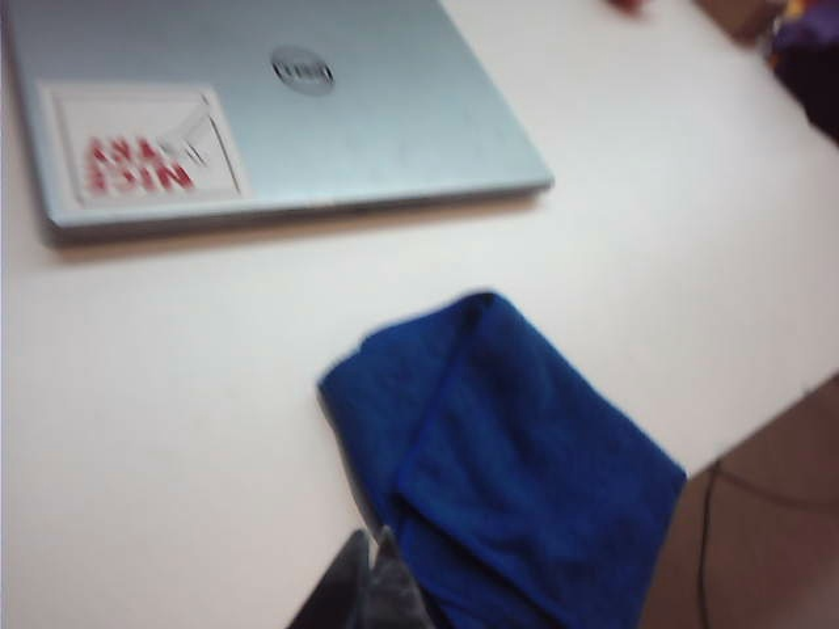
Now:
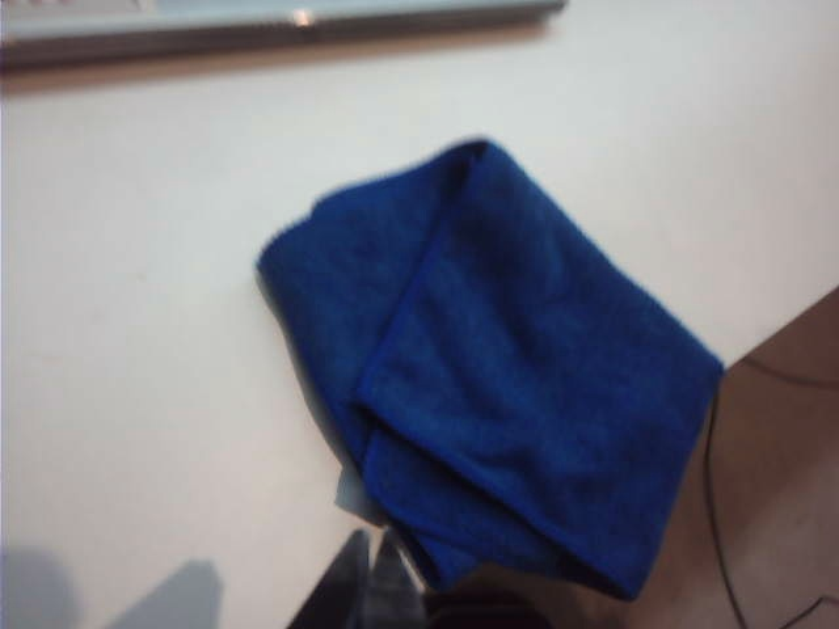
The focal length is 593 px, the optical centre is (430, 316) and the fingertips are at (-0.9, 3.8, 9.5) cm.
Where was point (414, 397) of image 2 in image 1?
[438, 491]
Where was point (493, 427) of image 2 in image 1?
[499, 518]
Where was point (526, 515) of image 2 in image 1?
[526, 591]
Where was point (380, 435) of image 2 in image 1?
[412, 522]
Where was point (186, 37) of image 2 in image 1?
[269, 215]
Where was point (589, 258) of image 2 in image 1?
[573, 383]
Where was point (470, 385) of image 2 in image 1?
[481, 483]
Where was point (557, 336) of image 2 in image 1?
[550, 445]
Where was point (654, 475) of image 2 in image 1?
[632, 562]
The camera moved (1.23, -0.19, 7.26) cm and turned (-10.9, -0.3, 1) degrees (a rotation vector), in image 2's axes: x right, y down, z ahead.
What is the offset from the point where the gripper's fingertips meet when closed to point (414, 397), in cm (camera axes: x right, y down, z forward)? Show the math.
In image 1: (438, 491)
Lens distortion: small
Corrected for the turn = (438, 491) rotated by (10.9, 0.3, -1) degrees = (443, 373)
Disparity in x = 443 − 414 = 29 px
Pixels from centre = 443 − 430 = 13 px
Depth = (focal length × move right − pixels from centre × move ahead) / disparity = (593 × 1.23 − 13 × 7.26) / 29 = (729.39 − 94.38) / 29 = 635.01 / 29 = 21.9 cm
Right of the camera = (x − centre x) × depth / focal length = (414 − 430) × 21.9 / 593 = -0.6 cm
Down from the camera = (y − centre y) × depth / focal length = (397 − 316) × 21.9 / 593 = 3.0 cm
From the fingertips = (right, down, depth) − fingertips = (-0.6, 3.0, 21.9) − (-0.9, 3.8, 9.5) = (0.3, -0.8, 12.4) cm
Is that point where the fingertips would close? no
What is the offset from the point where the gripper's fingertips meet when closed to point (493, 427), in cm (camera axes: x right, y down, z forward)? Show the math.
In image 1: (499, 518)
Lens distortion: small
Corrected for the turn = (499, 518) rotated by (10.9, 0.3, -1) degrees = (501, 397)
Disparity in y = 397 − 427 = -30 px
Pixels from centre = 397 − 316 = 81 px
Depth = (focal length × move down − pixels from centre × move ahead) / disparity = (593 × (-0.19) − 81 × 7.26) / (-30) = (-112.67 − 588.06) / (-30) = -700.73 / (-30) = 23.4 cm
Right of the camera = (x − centre x) × depth / focal length = (493 − 430) × 23.4 / 593 = 2.5 cm
Down from the camera = (y − centre y) × depth / focal length = (427 − 316) × 23.4 / 593 = 4.4 cm
From the fingertips = (right, down, depth) − fingertips = (2.5, 4.4, 23.4) − (-0.9, 3.8, 9.5) = (3.4, 0.6, 13.9) cm
Is that point where the fingertips would close? no
